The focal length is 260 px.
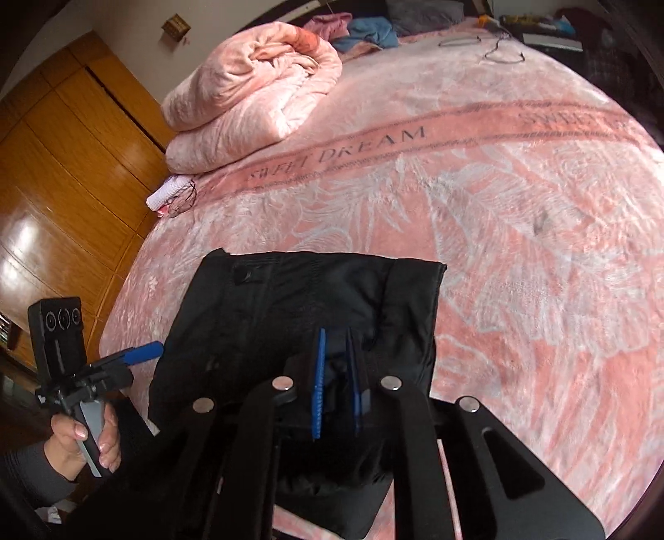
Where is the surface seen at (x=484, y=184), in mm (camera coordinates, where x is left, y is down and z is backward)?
(-183, -106, -255)

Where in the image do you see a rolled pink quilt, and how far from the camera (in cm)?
[249, 95], 56.8 cm

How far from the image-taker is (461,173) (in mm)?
281

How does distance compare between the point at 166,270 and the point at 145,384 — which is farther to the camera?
the point at 166,270

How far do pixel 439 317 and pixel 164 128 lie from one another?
2.76m

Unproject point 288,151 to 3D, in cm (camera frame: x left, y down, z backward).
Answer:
(10.7, -28.7, -55.2)

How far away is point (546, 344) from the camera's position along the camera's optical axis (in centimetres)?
14.0

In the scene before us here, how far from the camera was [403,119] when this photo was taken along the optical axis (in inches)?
16.18

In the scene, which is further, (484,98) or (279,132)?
(279,132)

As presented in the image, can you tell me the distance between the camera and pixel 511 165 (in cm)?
24.9

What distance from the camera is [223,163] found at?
70.8cm

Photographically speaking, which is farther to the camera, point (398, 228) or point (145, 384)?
point (145, 384)

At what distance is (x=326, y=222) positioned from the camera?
350 millimetres

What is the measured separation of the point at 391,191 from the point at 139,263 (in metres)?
0.91

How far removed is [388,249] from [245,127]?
1.869 feet

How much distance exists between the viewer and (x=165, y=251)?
0.63 metres

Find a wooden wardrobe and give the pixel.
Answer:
(62, 166)

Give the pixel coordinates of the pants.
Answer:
[311,299]

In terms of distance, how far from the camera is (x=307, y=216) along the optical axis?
37.7 centimetres

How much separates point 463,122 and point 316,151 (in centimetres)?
29.6
